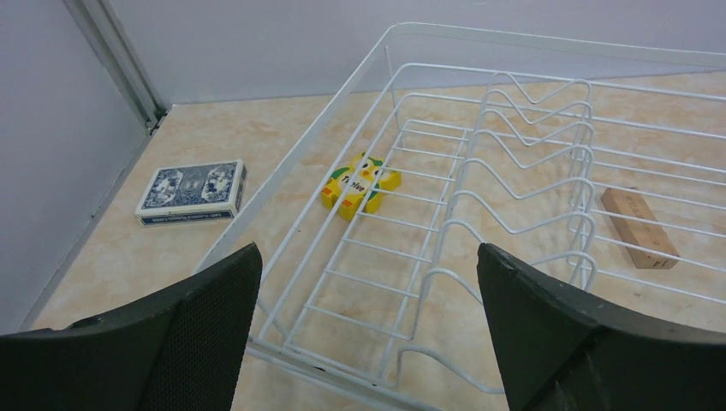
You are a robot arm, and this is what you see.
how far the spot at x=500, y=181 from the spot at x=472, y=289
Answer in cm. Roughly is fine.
approx. 12 centimeters
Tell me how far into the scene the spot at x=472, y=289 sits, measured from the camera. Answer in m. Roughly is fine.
approx. 0.28 meters
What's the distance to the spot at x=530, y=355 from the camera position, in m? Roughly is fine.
approx. 0.10 meters
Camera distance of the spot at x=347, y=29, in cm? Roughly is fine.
approx. 45 centimeters
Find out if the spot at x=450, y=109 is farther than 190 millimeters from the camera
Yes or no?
yes
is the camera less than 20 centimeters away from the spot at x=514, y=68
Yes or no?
no
